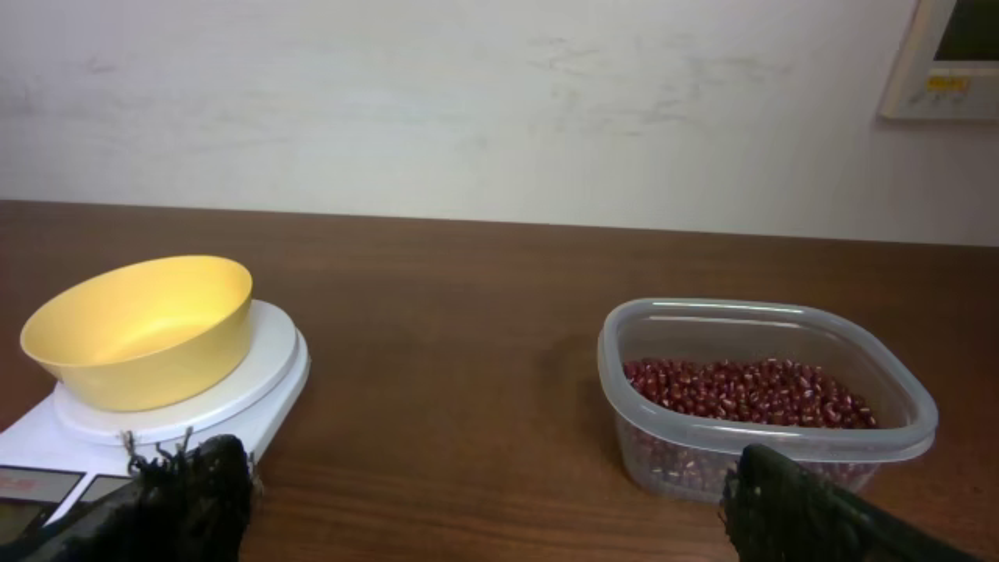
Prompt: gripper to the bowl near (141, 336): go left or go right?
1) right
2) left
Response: 2)

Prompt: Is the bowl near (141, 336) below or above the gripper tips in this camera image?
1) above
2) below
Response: 1)

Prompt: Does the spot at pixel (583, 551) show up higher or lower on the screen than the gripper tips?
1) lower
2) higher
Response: 1)

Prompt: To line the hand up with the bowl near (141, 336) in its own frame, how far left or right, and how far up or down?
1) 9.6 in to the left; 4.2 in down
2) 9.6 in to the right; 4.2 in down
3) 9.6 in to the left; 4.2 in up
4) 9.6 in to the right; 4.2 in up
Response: 1)

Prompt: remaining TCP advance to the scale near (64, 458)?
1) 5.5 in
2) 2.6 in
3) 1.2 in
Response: 1)

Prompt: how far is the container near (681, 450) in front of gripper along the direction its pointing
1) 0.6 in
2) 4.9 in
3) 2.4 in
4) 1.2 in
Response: 2)

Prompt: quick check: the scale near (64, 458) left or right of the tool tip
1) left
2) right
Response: 1)

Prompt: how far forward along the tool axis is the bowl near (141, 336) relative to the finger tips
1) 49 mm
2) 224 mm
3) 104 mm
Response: 2)

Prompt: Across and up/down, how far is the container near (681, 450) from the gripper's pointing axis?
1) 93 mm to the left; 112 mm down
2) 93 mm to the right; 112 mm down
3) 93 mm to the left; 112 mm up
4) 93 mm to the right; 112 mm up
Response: 2)

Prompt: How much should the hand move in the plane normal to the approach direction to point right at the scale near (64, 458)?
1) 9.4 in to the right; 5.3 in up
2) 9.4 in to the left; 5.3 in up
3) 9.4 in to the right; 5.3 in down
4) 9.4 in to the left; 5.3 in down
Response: 4)

